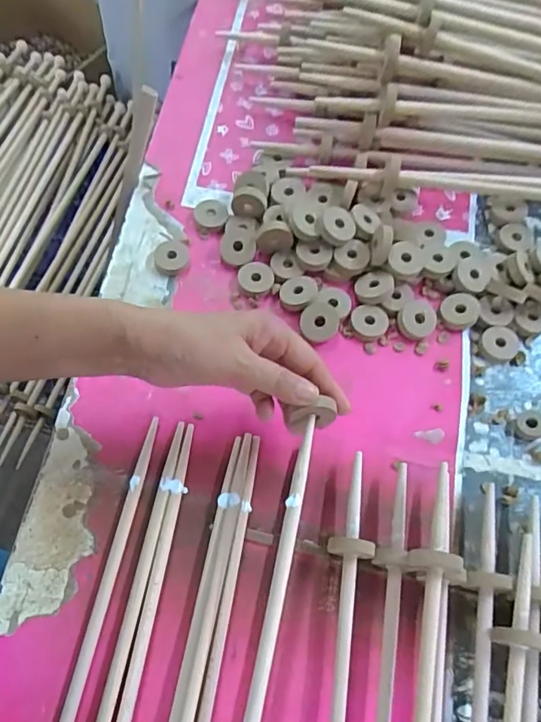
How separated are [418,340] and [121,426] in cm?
28.4

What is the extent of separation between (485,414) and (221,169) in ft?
1.20

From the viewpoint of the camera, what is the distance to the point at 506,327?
50.9 cm

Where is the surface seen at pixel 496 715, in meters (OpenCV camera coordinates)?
(0.168, 0.264, 0.339)

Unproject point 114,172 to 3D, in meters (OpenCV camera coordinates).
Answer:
(-0.275, -0.306, 0.925)

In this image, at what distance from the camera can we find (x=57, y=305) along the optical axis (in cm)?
33.2

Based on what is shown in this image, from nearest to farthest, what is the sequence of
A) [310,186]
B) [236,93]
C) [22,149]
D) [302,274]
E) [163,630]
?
[163,630], [302,274], [310,186], [236,93], [22,149]

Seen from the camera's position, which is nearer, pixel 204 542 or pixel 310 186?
pixel 204 542

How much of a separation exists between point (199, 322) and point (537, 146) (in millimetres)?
429

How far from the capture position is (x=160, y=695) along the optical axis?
31.9cm

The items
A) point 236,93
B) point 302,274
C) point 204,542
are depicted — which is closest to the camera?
point 204,542

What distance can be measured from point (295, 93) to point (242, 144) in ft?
0.27

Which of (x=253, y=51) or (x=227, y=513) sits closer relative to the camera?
(x=227, y=513)

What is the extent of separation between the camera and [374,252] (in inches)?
20.22

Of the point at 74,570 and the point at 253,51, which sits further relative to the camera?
the point at 253,51

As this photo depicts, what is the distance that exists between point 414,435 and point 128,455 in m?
0.25

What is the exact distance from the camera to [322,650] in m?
0.35

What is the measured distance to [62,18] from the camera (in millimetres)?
1370

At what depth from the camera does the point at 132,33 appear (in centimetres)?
90.4

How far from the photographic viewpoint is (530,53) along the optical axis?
0.57 meters

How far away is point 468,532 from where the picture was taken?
411 millimetres

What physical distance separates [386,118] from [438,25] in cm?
8.2

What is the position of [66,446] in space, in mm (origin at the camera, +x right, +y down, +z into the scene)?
(-176, 76, 406)
